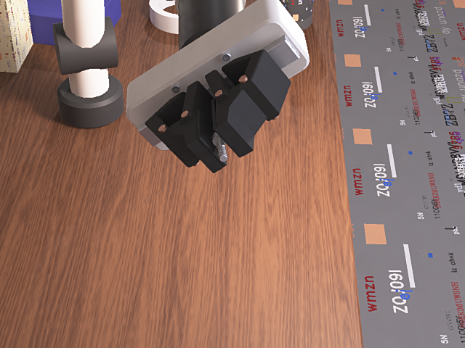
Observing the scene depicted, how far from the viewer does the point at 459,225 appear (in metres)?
2.089

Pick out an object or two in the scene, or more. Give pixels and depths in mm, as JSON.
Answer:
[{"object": "bolt", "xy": [220, 146], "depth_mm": 457}]

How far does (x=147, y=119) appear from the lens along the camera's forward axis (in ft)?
1.672

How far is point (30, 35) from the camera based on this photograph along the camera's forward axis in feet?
3.867

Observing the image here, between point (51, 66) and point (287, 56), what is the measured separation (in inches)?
28.54

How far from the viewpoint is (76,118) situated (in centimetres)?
103.8

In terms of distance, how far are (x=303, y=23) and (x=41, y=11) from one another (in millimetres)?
349

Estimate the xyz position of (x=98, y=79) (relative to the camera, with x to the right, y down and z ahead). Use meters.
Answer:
(-0.153, -0.108, 1.027)

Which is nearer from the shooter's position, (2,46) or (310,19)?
(2,46)

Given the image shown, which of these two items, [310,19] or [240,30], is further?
[310,19]

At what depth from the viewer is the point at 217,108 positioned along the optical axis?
462 millimetres

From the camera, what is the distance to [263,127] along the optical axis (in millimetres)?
1055

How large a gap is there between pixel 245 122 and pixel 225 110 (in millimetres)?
14

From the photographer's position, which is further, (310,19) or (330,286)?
(310,19)

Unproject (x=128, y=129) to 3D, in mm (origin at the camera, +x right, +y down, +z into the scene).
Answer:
(-120, -52, 1048)

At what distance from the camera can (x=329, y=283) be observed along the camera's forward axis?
33.78 inches

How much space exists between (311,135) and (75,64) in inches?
11.02

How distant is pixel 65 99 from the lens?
1.034m
